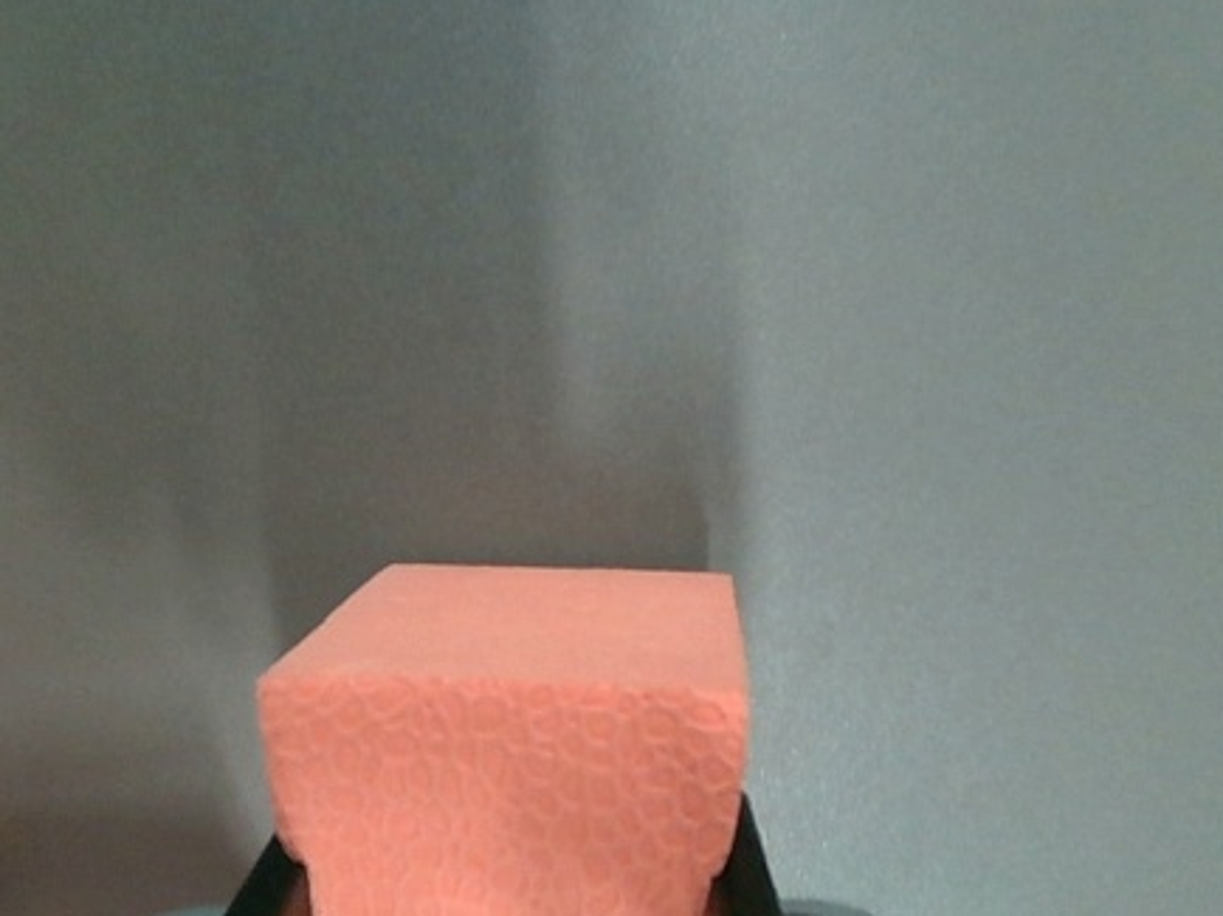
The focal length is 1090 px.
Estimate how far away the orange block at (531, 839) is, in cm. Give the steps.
True size ≈ 5.4 cm
Endpoints: (283, 839), (731, 839)
Size in the image = 731 - 283 = 448 px
Distance from the camera = focal length × true size / size in the image = 1090 × 5.4 / 448 = 13.1 cm
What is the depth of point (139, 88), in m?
0.190
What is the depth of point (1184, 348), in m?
0.200
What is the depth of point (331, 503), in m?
0.196
